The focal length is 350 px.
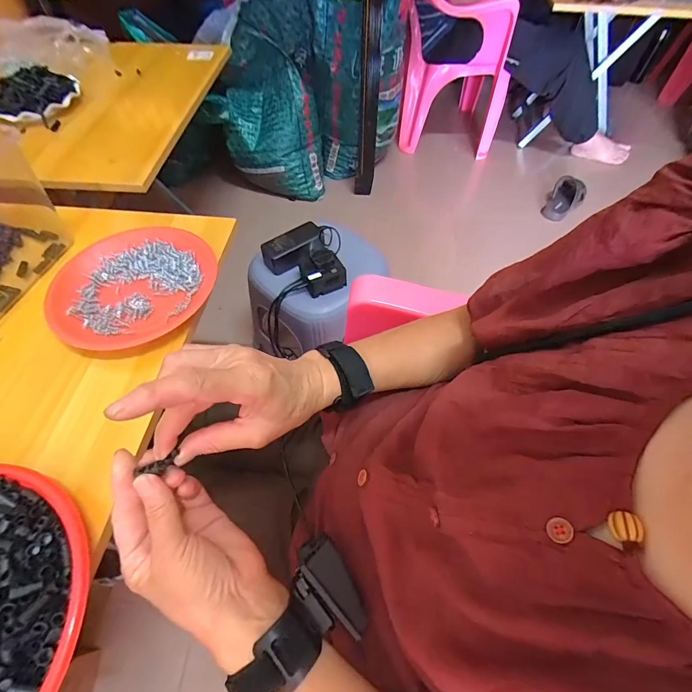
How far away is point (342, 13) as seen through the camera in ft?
3.323

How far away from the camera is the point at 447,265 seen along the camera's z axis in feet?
5.062

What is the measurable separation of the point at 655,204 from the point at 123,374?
48.8 cm

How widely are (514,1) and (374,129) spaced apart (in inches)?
19.53

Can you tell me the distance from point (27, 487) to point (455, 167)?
5.511ft

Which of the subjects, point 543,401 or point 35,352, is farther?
point 35,352

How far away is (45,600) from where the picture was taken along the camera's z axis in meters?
0.261

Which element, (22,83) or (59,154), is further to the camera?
(59,154)

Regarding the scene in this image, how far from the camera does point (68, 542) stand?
0.286m

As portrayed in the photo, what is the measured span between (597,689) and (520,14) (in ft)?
4.732

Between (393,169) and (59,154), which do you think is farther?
(393,169)

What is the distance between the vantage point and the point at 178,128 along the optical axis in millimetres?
1140

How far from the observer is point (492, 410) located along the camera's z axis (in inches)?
9.11

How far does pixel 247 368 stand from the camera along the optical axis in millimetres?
235

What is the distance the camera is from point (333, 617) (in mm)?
251

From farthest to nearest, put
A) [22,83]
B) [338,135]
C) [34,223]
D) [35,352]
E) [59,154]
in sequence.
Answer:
[338,135] → [59,154] → [22,83] → [34,223] → [35,352]

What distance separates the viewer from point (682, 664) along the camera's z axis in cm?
13.5

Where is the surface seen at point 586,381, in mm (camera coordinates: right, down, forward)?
(134, 20, 198)

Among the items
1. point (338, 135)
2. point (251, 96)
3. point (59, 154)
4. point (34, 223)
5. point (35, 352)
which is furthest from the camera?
point (338, 135)

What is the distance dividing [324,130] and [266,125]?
0.213 m

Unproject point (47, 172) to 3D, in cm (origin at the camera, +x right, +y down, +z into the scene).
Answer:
(-88.7, -51.6, 104.8)

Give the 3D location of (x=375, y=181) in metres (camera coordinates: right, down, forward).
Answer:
(0.114, -0.645, 1.387)

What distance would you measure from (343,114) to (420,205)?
0.447 m
